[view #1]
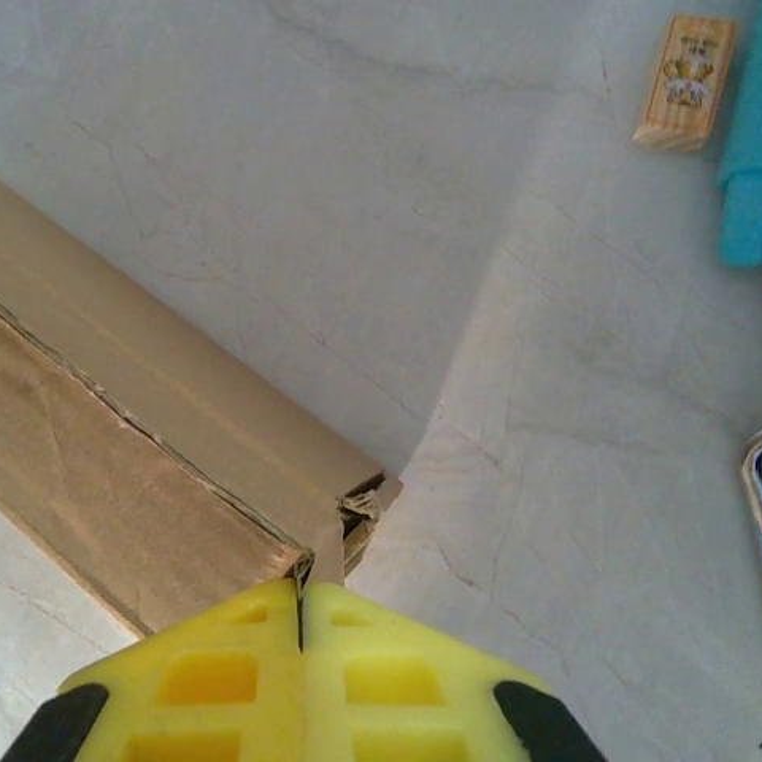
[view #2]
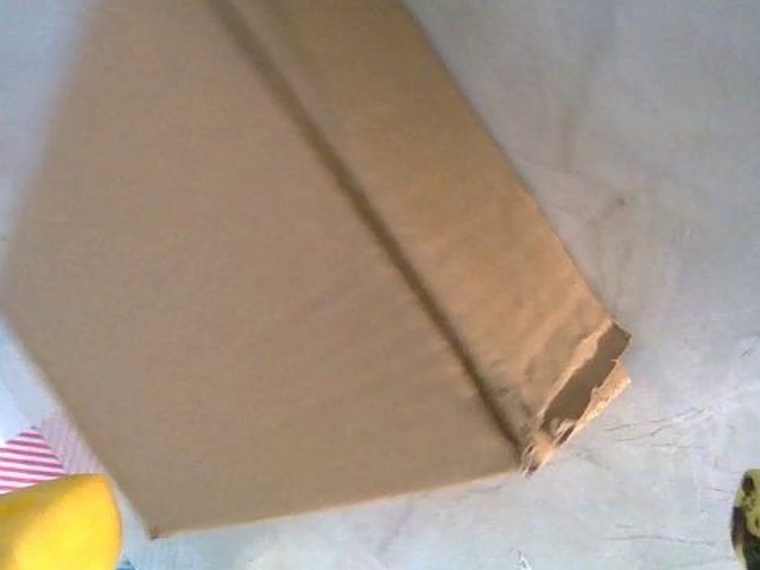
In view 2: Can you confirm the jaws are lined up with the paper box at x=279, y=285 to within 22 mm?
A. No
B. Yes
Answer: A. No
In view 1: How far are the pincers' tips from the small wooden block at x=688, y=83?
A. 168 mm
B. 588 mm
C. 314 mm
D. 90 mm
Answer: C. 314 mm
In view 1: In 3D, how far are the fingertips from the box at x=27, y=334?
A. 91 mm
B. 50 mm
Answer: A. 91 mm
